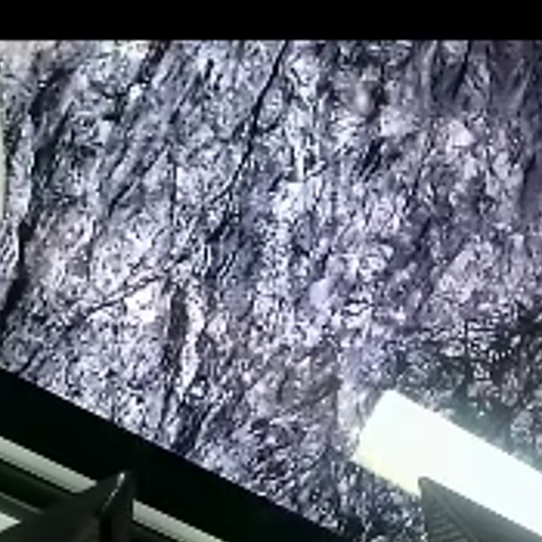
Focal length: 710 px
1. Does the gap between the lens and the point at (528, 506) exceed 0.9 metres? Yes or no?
No
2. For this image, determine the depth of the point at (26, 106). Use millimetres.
412 millimetres
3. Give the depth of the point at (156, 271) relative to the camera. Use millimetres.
432 millimetres
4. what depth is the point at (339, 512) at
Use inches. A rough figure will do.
19 inches
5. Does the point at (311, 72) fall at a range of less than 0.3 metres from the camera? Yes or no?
No
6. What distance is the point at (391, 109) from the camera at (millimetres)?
458 millimetres
